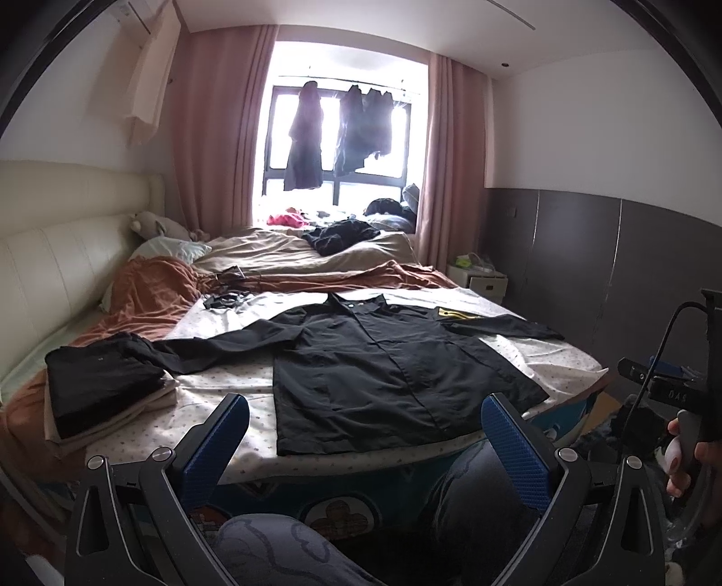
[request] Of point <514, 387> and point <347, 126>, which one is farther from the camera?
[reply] point <347, 126>
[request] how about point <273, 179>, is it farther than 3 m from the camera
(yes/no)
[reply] no
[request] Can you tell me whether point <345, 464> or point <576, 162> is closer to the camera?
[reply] point <345, 464>
